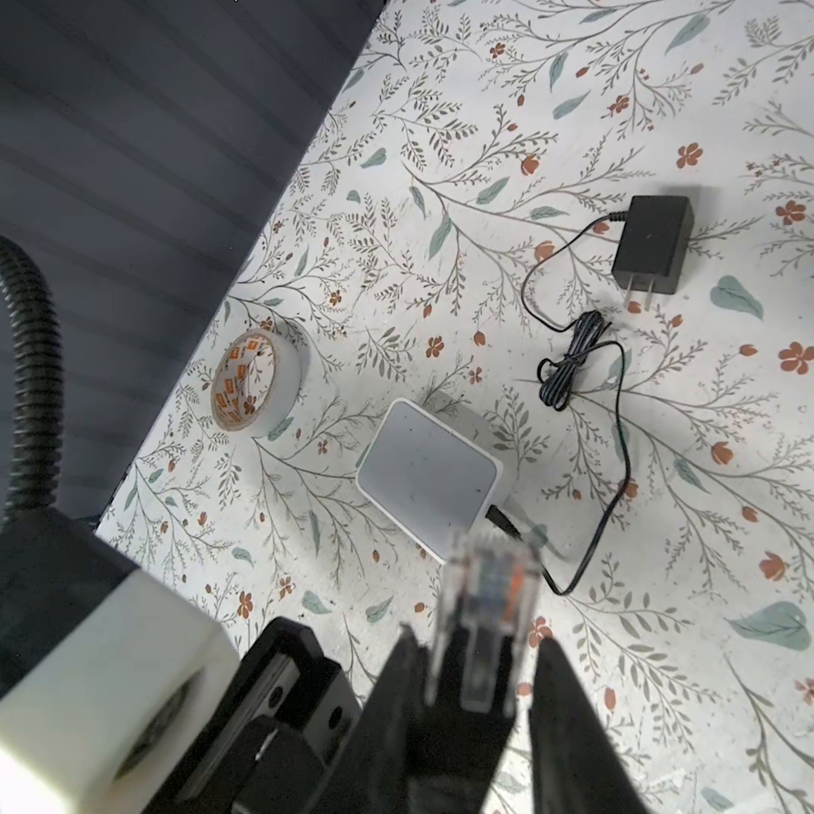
Pick the plug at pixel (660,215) as your reference: is the tape roll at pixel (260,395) to the left or to the right in the frame?
(a) right
(b) left
b
Is the plug narrow enough for the fingers, given they open to 5.7 centimetres?
(a) No
(b) Yes
b
Which is it for the tape roll to reach the plug: farther from the camera, or closer to it?
(a) closer
(b) farther
a
Is the tape roll down or up from the plug as it appears in the image?
(a) up
(b) down
b
